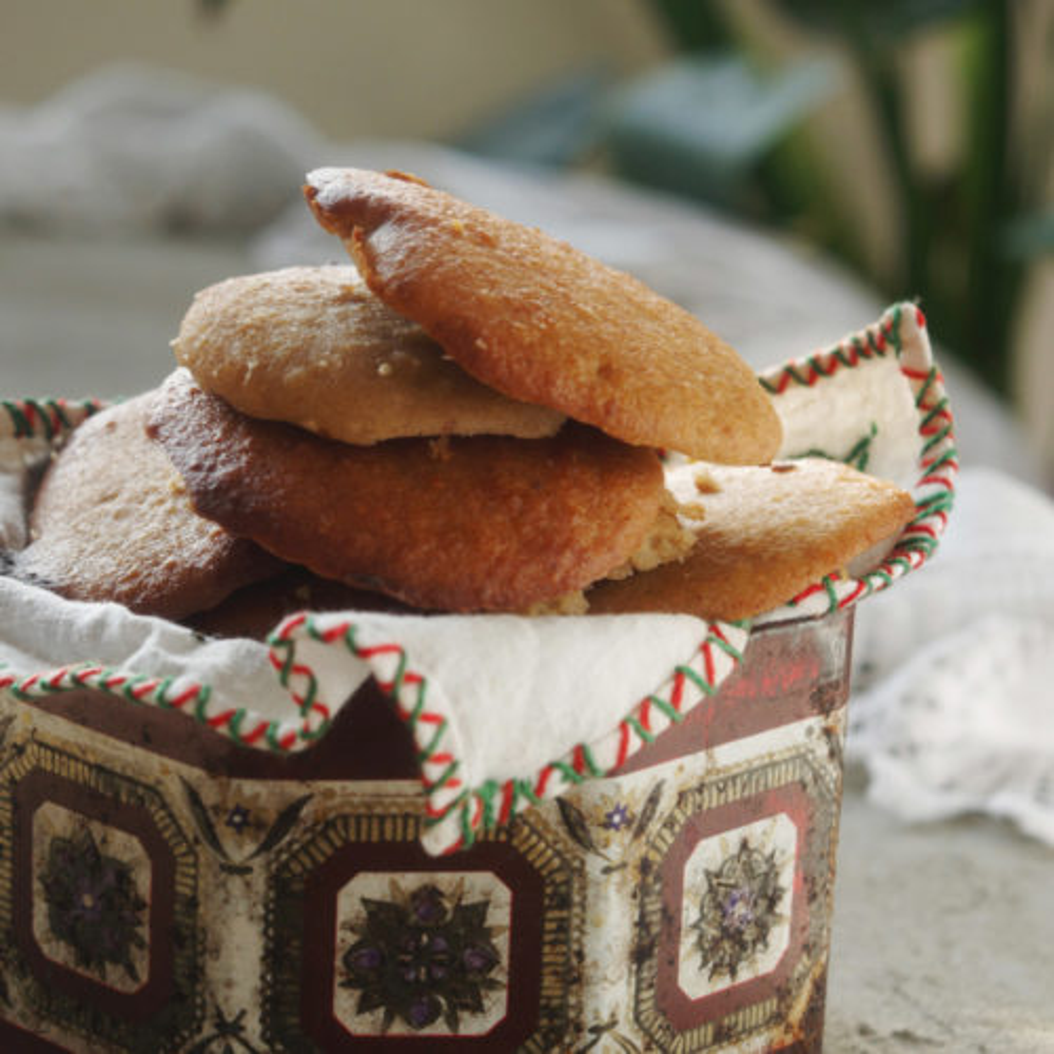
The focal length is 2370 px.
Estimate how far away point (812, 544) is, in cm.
42.6
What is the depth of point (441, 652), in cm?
38.8
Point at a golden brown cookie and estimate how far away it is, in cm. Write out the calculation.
Position in the image: (416, 502)
Edges: (176, 464), (643, 536)
Span in the image = √((643 - 176)² + (536 - 464)²) = 473 px
True span ≈ 8.0 cm
Depth = focal length × true span / span in the image = 2370 × 8.0 / 473 = 40.1 cm
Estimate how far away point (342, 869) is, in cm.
41.1
